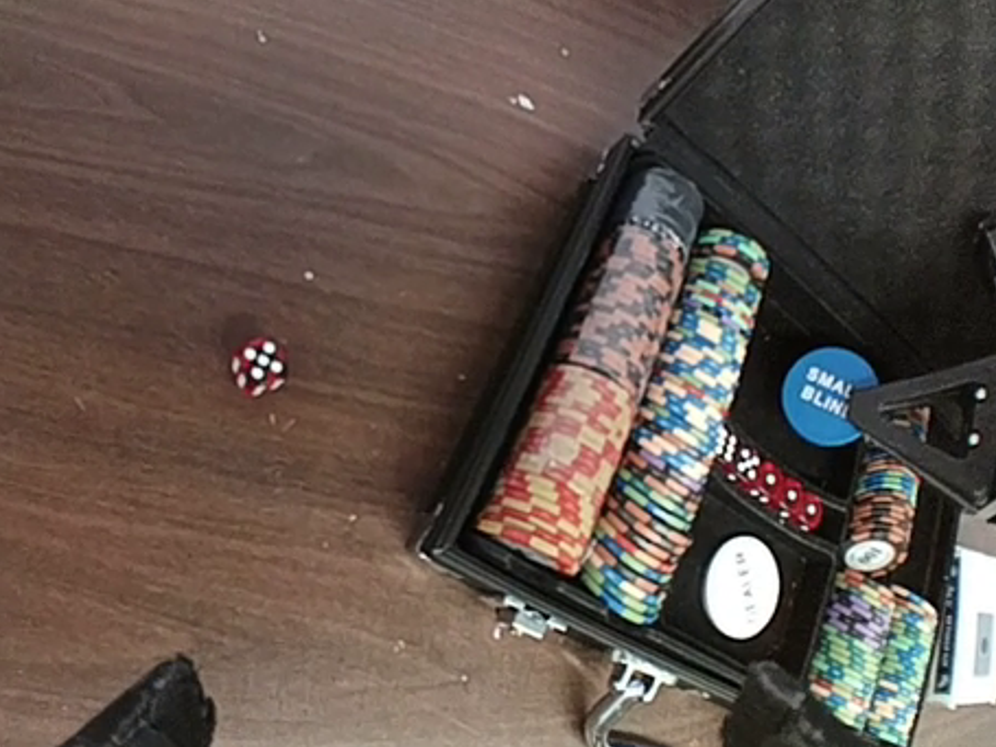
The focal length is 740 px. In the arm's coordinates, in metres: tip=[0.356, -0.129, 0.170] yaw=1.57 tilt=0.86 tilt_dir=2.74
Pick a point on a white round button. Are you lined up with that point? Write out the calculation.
White round button: pixel (743, 585)
Going straight down, the gripper lands at: (273, 632)
Gap right in the picture ≈ 0.206 m
Gap up in the picture ≈ 0.014 m
Picture right, in the arm's axes = (cos(yaw), sin(yaw)) = (cos(1.57), sin(1.57)) = (0.001, 1.000)
Picture up, in the arm's axes = (-sin(yaw), cos(yaw)) = (-1.000, 0.001)
Move = gap right × picture right + gap up × picture up = 0.206 × (0.001, 1.000) + 0.014 × (-1.000, 0.001) = (-0.014, 0.206) m
Target = tip + move = (0.356, -0.129) + (-0.014, 0.206) = (0.342, 0.077) m
Length of the move = √((-0.014)² + 0.206²) = 0.206 m
Lined up (within 0.02 m)? 0.206 ≥ 0.02, so no
